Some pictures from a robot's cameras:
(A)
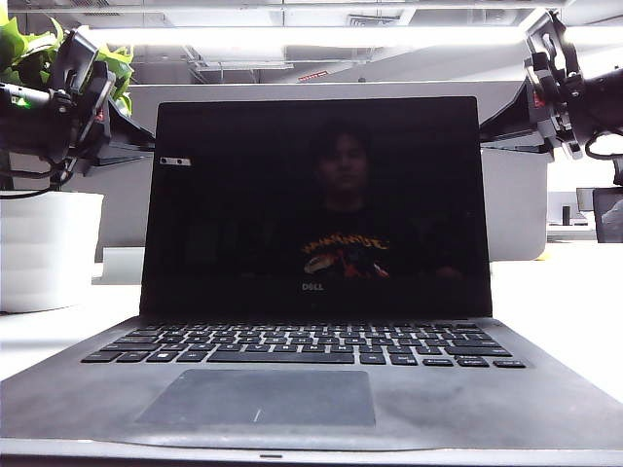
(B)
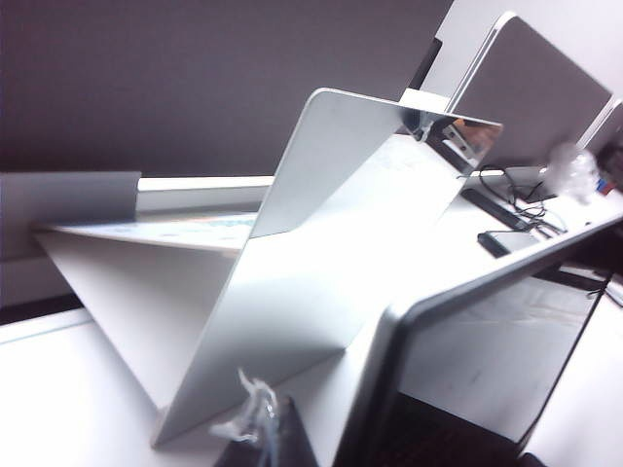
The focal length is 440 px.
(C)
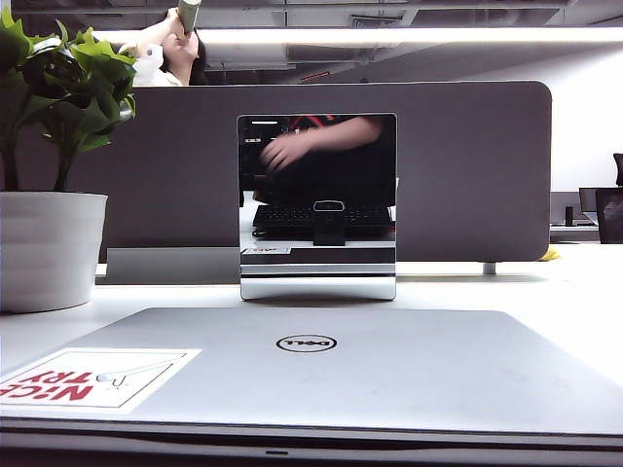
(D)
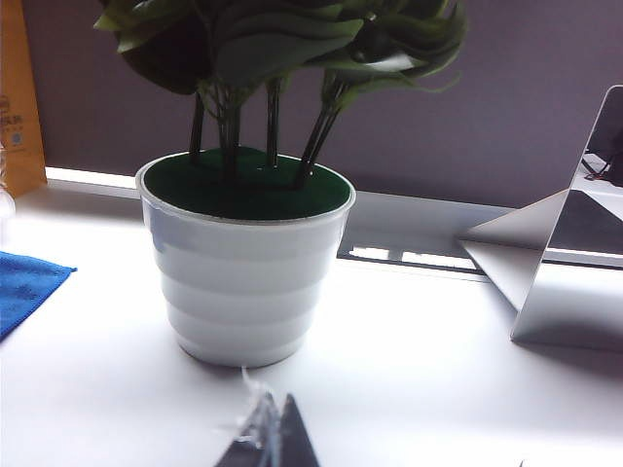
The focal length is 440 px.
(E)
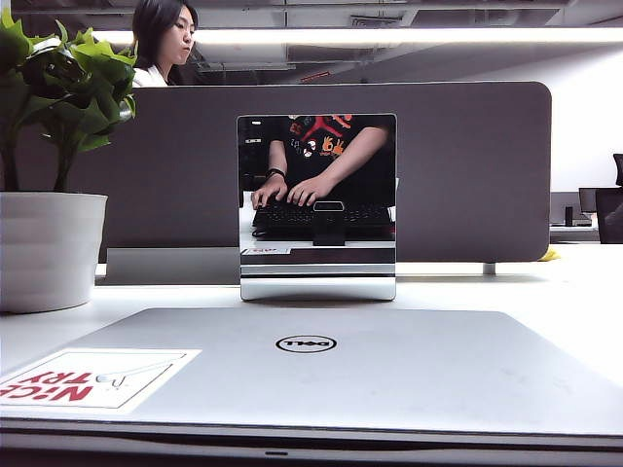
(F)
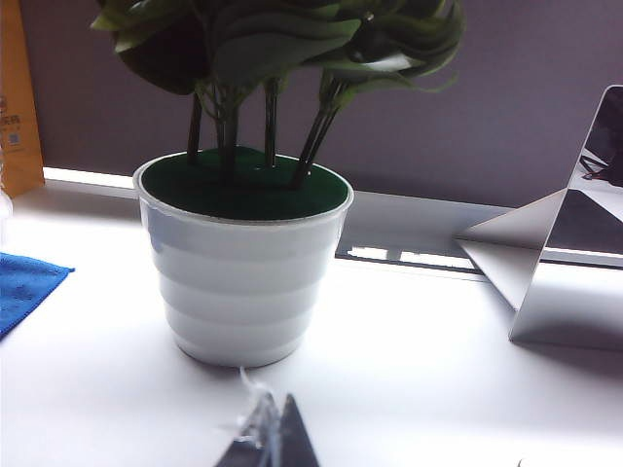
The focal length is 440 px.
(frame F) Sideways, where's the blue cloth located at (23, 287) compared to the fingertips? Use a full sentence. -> The off-center distance of the blue cloth located at (23, 287) from the gripper centerline is 256 mm left.
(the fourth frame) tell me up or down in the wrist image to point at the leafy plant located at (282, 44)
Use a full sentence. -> In my own camera frame, to point at the leafy plant located at (282, 44) I have to go up.
